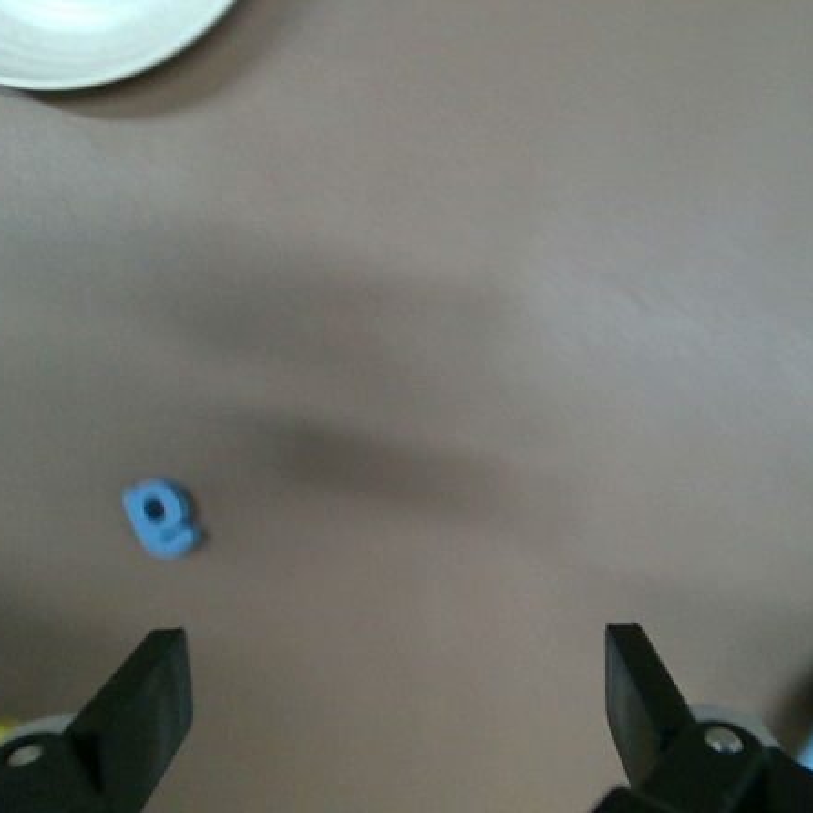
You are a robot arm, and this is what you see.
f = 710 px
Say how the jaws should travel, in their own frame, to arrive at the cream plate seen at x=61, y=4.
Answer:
Go 14.5 cm to the left, 19.7 cm up and 14.7 cm forward.
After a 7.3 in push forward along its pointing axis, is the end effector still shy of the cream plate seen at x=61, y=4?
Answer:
No.
